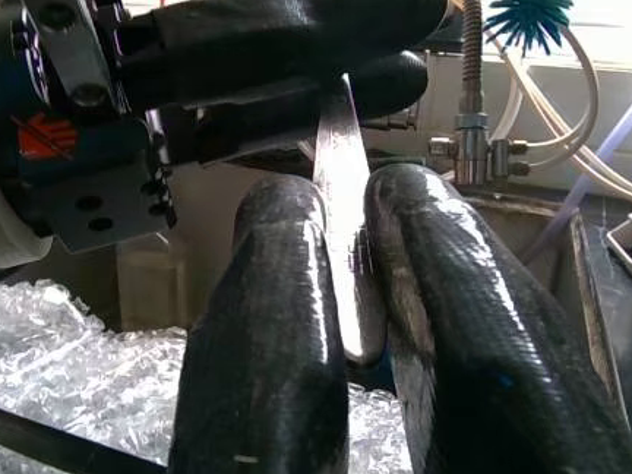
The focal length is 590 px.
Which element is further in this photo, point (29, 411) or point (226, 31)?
point (29, 411)

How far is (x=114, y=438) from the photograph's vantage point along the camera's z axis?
174 millimetres

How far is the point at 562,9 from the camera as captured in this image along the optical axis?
0.393 metres

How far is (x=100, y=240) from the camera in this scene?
13.4 centimetres

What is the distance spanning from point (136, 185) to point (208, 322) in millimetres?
65

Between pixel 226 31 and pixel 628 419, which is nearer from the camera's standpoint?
pixel 226 31

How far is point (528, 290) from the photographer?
6.6cm

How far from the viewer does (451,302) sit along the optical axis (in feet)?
0.209

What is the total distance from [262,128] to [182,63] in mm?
32

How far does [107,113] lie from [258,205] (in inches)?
1.83

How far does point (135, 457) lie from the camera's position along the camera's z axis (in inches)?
6.61

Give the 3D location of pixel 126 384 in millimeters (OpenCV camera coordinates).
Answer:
(-66, 50, 199)

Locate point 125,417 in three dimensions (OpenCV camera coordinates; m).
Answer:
(-0.061, 0.057, 0.182)

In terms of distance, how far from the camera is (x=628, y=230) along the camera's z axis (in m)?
0.422

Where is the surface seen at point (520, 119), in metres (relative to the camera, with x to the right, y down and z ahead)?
(0.197, -0.116, 0.568)

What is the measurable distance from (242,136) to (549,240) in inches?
17.48

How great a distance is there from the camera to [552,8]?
0.394 metres

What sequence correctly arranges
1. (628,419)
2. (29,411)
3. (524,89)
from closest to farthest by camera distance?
(29,411), (628,419), (524,89)

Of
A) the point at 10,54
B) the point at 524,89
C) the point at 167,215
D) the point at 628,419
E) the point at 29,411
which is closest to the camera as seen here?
the point at 10,54

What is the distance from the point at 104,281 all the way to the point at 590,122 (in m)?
0.570

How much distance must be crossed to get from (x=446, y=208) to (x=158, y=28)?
8.2 cm

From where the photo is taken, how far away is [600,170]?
498 mm

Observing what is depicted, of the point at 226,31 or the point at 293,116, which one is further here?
the point at 293,116
